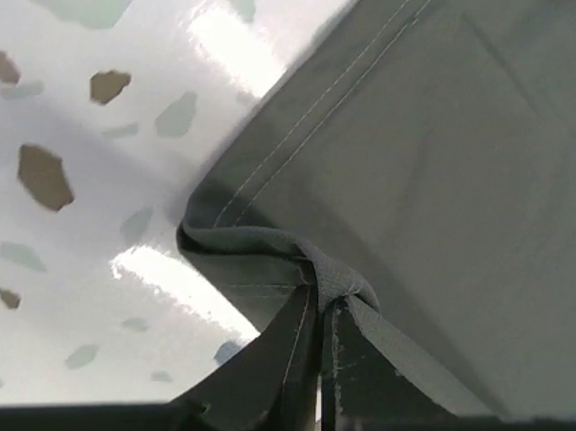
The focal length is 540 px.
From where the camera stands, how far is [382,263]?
8.73 inches

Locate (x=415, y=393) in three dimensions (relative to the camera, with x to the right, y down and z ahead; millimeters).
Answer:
(19, 26, 78)

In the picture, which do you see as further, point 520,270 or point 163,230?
point 520,270

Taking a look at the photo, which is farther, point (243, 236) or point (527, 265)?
point (527, 265)

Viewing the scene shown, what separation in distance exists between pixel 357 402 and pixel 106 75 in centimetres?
12.8

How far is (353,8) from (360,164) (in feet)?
0.183

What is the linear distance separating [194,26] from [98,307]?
96 millimetres

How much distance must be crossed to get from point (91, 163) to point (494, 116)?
153mm

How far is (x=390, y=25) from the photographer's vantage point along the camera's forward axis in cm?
18.4

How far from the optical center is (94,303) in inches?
7.28

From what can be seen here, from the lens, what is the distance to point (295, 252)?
165mm

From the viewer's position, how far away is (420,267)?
0.229 m

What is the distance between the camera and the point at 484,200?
0.227 metres

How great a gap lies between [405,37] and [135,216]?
112 mm

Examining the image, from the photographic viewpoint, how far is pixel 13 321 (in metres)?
0.179

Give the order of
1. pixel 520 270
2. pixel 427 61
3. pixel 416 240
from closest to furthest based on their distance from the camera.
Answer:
pixel 427 61 < pixel 416 240 < pixel 520 270

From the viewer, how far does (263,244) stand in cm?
17.0

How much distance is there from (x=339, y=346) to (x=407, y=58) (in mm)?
129

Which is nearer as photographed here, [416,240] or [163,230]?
[163,230]

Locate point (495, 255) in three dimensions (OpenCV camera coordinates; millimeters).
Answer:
(96, 19, 240)

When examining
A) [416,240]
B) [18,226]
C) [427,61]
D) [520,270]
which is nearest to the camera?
[18,226]

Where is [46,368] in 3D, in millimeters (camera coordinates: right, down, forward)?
(-79, 50, 187)

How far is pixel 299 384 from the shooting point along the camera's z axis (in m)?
0.084
